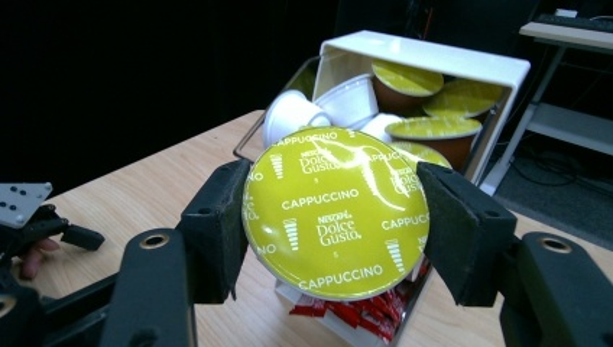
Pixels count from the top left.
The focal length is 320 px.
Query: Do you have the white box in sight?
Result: Yes
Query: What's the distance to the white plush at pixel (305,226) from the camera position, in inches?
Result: There isn't a white plush in this view.
